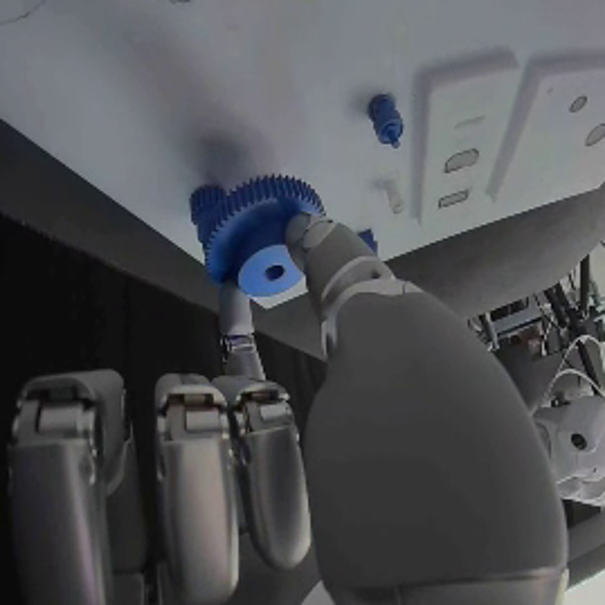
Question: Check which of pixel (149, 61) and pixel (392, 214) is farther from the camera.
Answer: That's pixel (392, 214).

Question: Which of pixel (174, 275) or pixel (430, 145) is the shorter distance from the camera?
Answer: Pixel (430, 145).

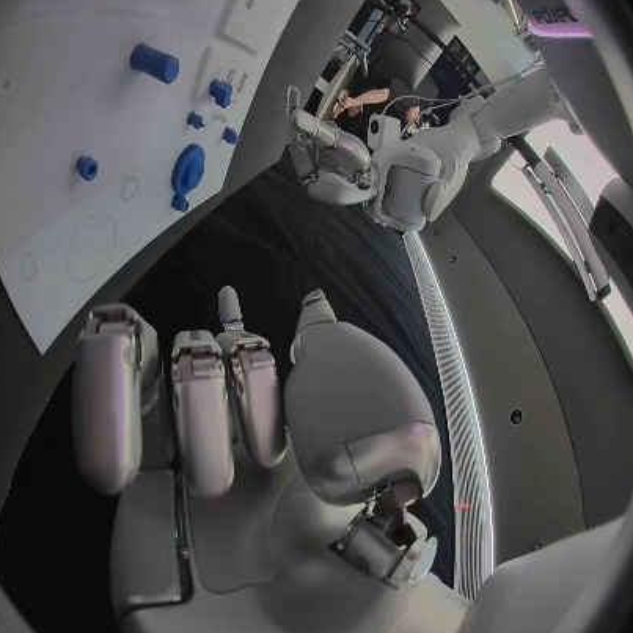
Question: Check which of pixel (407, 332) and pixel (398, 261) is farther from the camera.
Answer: That's pixel (398, 261).

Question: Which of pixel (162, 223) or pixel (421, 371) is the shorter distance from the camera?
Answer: Pixel (162, 223).

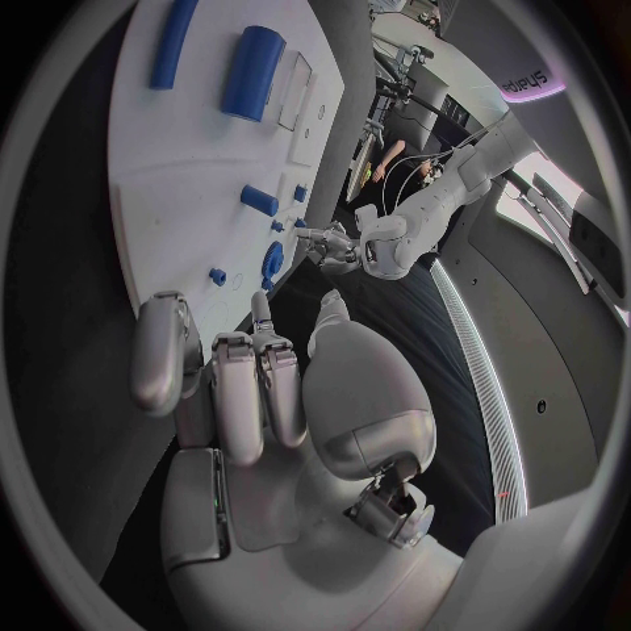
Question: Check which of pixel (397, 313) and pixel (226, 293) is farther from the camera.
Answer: That's pixel (397, 313).

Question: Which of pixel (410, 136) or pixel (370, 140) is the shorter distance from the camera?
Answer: Pixel (410, 136).

